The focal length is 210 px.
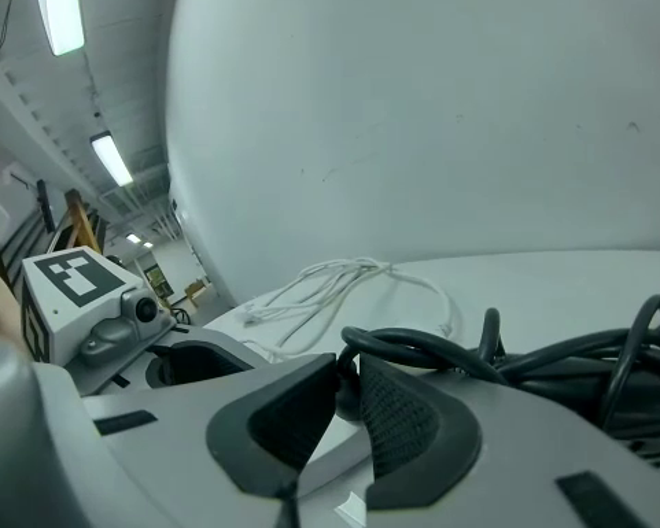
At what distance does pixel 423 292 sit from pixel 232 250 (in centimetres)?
120.4

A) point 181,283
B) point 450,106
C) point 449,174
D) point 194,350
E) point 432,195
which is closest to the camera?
point 194,350

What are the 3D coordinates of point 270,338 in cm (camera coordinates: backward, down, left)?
(-29.5, 10.9, 8.7)

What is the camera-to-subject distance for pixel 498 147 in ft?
0.530

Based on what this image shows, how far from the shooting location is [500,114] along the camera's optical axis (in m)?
0.142

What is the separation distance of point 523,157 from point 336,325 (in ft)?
0.961

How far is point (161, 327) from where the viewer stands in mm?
137

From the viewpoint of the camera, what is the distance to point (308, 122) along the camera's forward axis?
1.096ft

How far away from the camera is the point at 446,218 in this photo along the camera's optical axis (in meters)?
0.253

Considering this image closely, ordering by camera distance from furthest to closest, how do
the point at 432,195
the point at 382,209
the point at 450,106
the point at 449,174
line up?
1. the point at 382,209
2. the point at 432,195
3. the point at 449,174
4. the point at 450,106

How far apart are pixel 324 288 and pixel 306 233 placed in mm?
214

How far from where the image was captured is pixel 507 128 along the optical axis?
14.5cm

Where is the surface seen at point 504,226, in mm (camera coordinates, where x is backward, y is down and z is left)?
(-200, -43, -211)

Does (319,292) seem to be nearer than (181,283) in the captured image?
Yes

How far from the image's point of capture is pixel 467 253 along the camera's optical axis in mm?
253

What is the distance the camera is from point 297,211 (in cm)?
50.9

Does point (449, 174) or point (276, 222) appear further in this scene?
point (276, 222)

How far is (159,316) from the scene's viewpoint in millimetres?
139

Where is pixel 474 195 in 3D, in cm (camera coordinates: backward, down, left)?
(-21.0, -8.3, -17.5)

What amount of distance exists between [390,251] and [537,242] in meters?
0.227

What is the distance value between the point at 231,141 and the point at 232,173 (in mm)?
128

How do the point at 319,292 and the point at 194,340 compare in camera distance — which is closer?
the point at 194,340

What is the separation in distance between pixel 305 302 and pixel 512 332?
286 mm
